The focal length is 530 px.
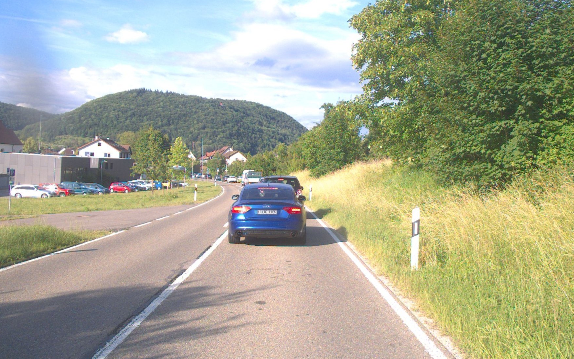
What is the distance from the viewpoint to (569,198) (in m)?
9.64

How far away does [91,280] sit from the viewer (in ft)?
25.5

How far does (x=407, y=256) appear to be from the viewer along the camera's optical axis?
969cm

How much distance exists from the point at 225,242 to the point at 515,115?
981cm

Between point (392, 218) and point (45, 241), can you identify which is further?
point (392, 218)

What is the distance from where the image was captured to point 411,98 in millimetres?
21802

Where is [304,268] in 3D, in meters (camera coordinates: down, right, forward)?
(1.44, 0.30, 8.96)

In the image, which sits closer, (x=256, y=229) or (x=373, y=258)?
(x=373, y=258)

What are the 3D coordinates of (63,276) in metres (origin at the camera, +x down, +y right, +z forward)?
(1.39, -3.37, 8.11)

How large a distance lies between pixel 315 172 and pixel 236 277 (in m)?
55.8

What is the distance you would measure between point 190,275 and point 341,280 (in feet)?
7.76

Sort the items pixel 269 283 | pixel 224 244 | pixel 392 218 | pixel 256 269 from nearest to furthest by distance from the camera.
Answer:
pixel 269 283 < pixel 256 269 < pixel 224 244 < pixel 392 218

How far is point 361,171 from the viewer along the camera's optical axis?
43.6m

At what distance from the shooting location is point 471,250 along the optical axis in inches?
335

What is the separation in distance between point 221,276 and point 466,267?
12.3ft

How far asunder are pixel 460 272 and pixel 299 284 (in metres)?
2.35

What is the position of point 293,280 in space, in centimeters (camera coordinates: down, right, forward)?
(145, 10, 798)

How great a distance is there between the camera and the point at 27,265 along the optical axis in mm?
9021

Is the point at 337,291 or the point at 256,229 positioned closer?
the point at 337,291

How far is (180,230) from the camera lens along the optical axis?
1532 centimetres

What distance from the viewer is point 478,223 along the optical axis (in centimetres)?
969

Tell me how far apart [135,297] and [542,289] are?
5.02m

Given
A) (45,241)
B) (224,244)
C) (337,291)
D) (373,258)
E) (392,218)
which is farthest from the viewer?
(392,218)
